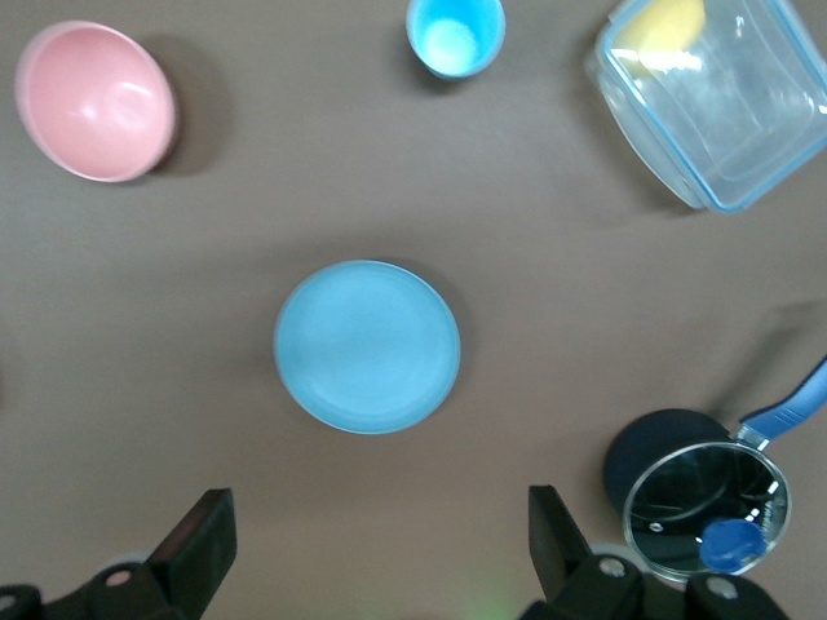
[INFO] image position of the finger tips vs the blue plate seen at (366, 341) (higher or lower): Lower
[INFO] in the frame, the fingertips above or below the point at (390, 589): Above
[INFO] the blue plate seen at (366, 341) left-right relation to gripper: Left
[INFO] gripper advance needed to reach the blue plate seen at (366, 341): 40.2cm
